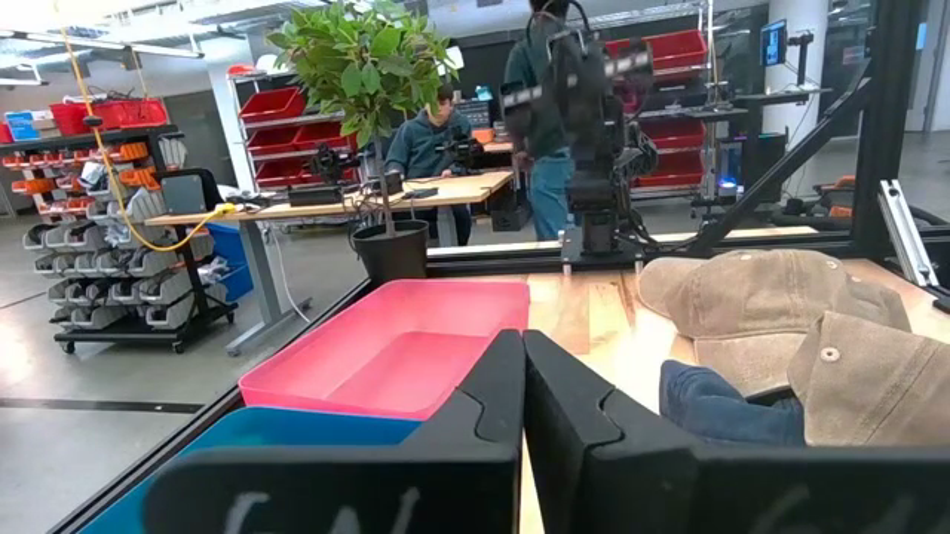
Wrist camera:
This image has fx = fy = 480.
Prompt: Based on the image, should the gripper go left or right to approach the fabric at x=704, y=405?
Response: right

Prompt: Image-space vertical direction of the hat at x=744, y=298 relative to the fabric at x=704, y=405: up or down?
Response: up

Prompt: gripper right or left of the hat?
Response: left

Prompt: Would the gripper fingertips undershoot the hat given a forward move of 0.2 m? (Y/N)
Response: Y

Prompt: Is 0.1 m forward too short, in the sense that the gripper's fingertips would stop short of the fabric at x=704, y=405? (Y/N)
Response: Y

